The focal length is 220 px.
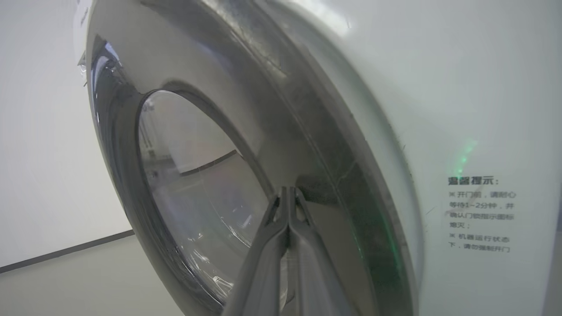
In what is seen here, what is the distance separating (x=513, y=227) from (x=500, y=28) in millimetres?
79

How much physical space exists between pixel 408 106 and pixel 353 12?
0.050 meters

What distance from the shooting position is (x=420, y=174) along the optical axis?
0.096 meters

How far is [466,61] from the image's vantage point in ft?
0.265

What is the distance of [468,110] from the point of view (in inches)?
3.35

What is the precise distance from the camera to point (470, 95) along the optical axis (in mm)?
83

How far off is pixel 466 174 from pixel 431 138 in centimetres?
2.1

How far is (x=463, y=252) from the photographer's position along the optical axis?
0.318ft

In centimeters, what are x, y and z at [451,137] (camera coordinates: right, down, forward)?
(7.3, -0.9, 9.1)

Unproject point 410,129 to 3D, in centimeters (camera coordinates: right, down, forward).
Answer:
(6.0, -1.3, 9.9)

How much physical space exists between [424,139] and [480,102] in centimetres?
2.4

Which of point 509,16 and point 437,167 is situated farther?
point 437,167

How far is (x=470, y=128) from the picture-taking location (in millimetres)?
86

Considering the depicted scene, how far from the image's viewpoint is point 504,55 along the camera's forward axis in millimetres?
74

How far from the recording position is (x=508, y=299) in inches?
3.74

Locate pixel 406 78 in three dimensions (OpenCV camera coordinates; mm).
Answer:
(55, -35, 94)

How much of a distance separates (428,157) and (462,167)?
14 mm

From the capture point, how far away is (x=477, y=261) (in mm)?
96
